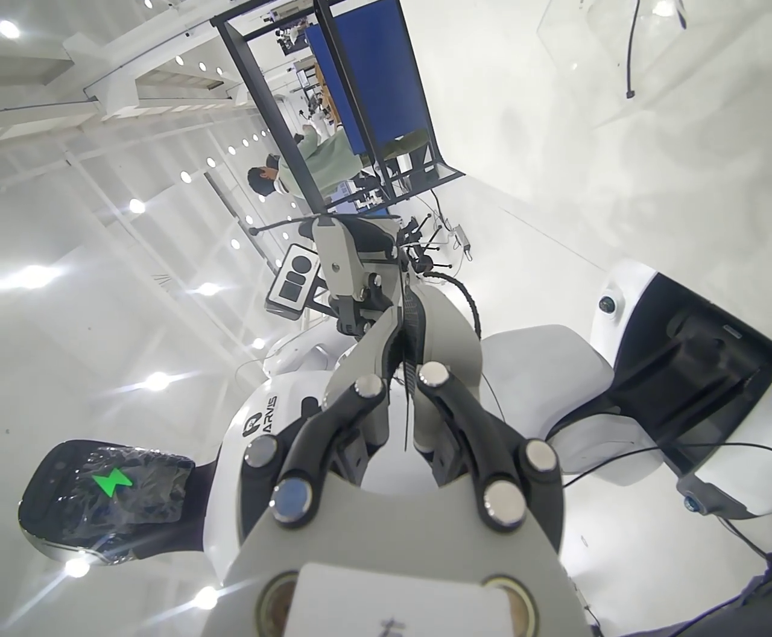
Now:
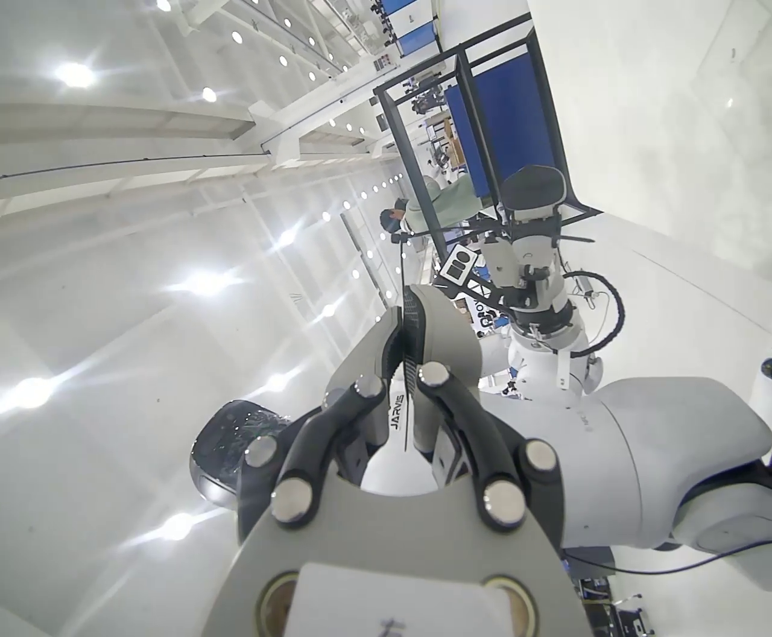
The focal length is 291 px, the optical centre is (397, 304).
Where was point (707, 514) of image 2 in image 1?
[568, 446]
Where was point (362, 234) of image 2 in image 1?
[236, 197]
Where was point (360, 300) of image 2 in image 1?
[246, 274]
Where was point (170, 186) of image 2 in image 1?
out of view
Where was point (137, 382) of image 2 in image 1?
out of view
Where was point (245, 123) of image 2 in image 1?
[59, 62]
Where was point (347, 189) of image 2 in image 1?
[208, 143]
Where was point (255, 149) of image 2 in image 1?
[76, 96]
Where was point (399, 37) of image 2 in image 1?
out of view
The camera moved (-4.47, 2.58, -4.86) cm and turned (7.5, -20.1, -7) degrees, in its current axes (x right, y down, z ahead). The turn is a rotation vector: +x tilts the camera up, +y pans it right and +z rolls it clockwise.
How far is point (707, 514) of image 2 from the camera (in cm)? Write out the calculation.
Match in image 1: (568, 446)
Lens distortion: too large to triangulate
Depth ≈ 33.1 cm
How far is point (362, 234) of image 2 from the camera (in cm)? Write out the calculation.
Match in image 1: (236, 197)
Lens distortion: too large to triangulate
Depth ≈ 636.8 cm
